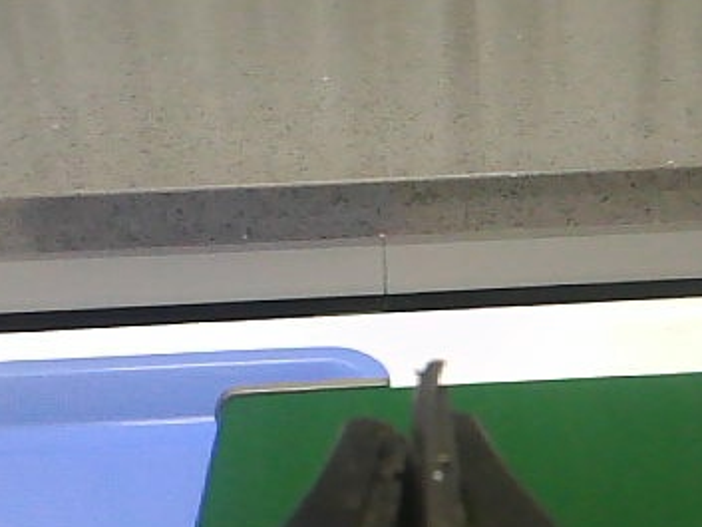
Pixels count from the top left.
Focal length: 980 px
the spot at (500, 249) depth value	24.3 inches.
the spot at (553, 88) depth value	27.9 inches.
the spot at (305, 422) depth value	17.0 inches.
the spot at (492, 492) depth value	3.6 inches.
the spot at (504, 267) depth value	24.6 inches.
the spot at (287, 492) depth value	15.6 inches.
